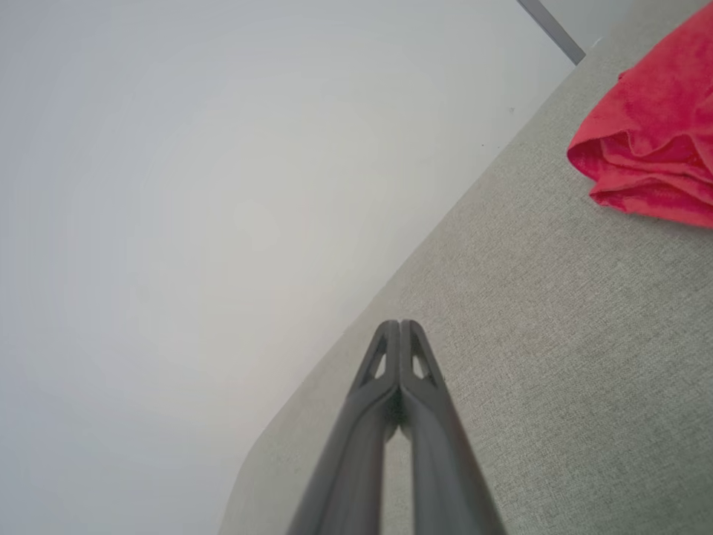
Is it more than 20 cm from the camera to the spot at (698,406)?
No
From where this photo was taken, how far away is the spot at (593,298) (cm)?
About 18.6 cm
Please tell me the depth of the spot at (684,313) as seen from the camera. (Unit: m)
About 0.143 m
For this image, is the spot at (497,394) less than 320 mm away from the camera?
Yes
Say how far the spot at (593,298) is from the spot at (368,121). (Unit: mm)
About 486 mm
